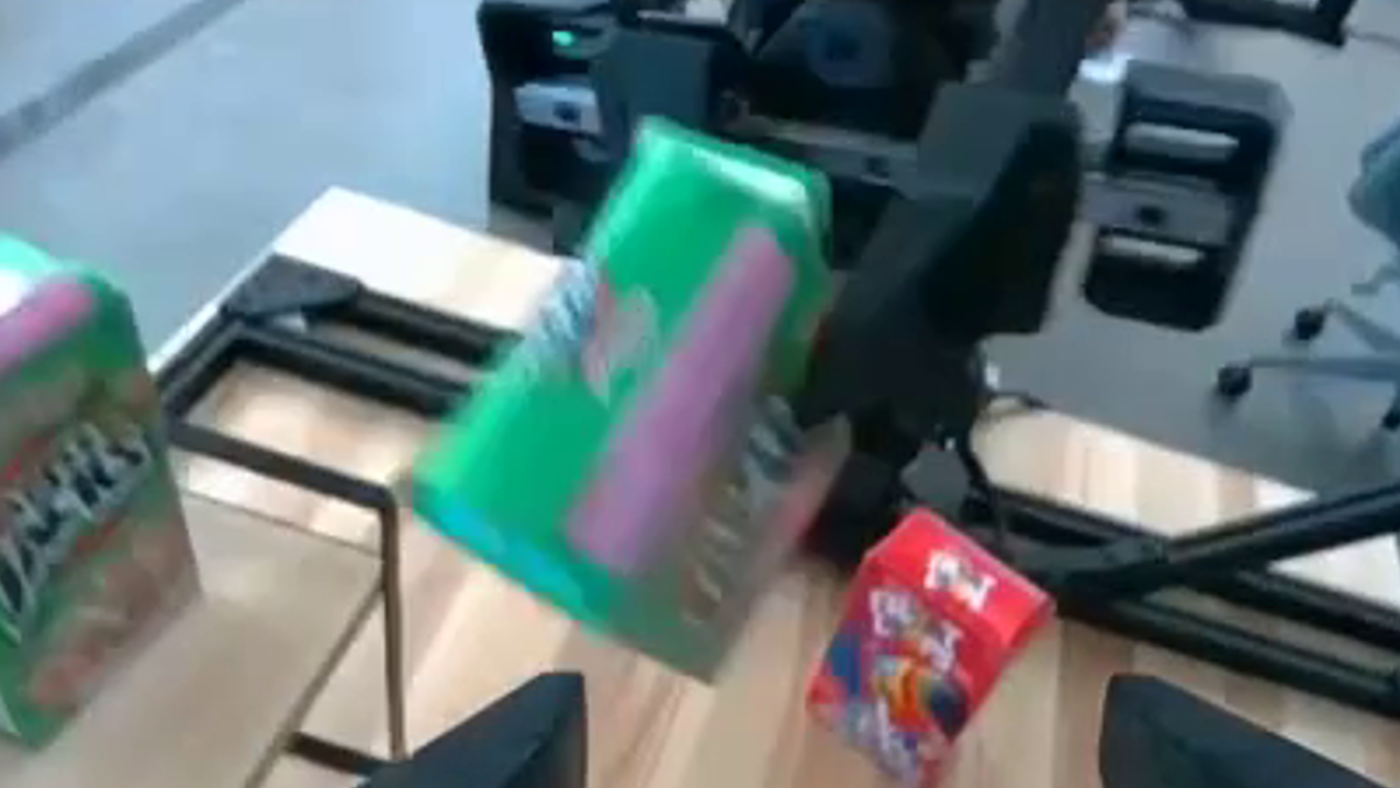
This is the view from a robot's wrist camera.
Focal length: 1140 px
Input: Can the hand, opened 2 inches, get around the red box? (yes/no)
Output: No.
Input: For this image, determine the depth of the red box. Measure in inches.
Output: Approximately 18.8 inches.
